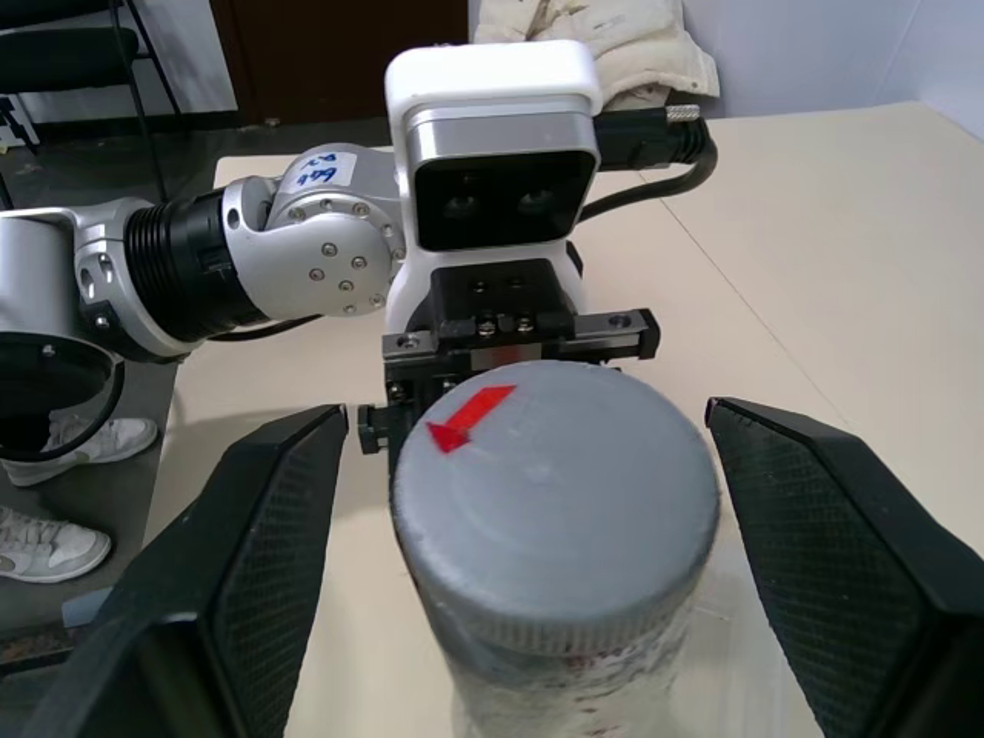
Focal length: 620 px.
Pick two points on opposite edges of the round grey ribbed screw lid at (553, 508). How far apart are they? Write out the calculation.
Real size ≈ 4.4 cm
Edge pixels: (394, 508), (717, 508)
Size in the image = 717 - 394 = 323 px
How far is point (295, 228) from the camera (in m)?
0.22
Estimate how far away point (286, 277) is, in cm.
23.2
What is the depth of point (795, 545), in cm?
7.6
